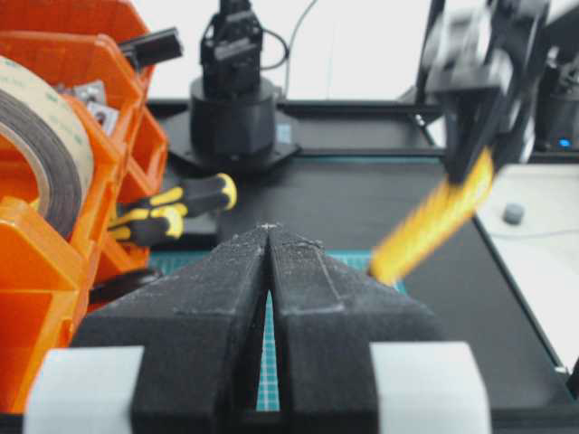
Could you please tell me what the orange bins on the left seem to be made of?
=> The orange bins appear to be made of plastic.
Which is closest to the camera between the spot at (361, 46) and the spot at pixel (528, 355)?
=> That's the spot at pixel (528, 355).
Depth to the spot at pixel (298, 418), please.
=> About 5.0 cm.
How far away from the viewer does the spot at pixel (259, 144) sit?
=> The spot at pixel (259, 144) sits about 77.8 cm away.
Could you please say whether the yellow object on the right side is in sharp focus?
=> No, the yellow object on the right looks blurred.
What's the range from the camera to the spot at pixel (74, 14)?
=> I'd estimate 65.7 cm.
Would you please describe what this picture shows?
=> A dark gripper with pale pads reaches over a workbench with a black surface and a green mat, with orange bins holding a roll of tape on the left, yellow-and-black handles nearby, black equipment behind, and a blurred yellow object on the right.
